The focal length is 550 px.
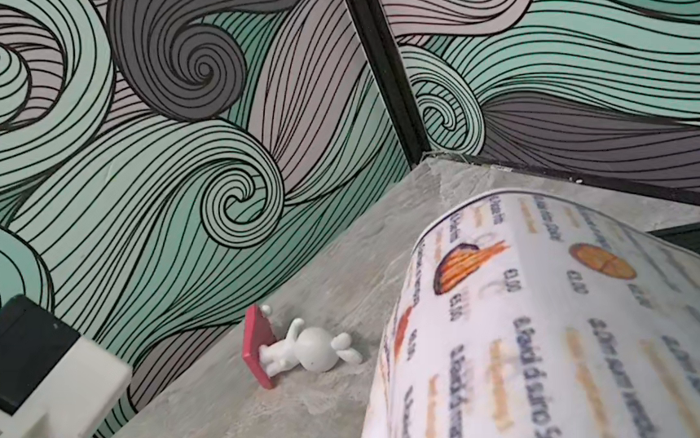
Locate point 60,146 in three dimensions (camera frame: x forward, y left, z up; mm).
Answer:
(568, 288, 66)

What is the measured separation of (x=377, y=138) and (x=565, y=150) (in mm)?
286

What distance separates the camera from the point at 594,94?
1.789ft

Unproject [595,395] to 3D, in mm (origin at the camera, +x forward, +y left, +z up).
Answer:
(79, -37, -25)

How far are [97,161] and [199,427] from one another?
10.98 inches

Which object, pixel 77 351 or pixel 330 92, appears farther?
pixel 330 92

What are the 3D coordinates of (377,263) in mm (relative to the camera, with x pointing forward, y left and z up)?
(595, -32, -46)

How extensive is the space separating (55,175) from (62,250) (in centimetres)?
7.2

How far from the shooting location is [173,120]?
0.631 metres

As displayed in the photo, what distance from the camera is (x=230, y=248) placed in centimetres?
69.6

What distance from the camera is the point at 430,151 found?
0.788m

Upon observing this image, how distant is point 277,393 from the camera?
1.634ft

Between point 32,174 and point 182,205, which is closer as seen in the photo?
point 32,174

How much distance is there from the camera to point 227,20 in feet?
2.136

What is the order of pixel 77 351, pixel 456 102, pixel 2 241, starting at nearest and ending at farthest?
pixel 77 351, pixel 2 241, pixel 456 102

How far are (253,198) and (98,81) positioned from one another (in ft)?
0.695

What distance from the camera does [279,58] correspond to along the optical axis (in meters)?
0.698

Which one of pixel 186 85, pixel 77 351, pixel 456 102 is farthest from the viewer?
pixel 456 102

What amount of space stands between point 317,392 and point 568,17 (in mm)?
403

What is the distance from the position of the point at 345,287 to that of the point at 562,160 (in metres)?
0.280

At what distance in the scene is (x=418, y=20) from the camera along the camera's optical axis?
68.9 centimetres

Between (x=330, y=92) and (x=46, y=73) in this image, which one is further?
(x=330, y=92)

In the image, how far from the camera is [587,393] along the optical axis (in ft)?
0.262
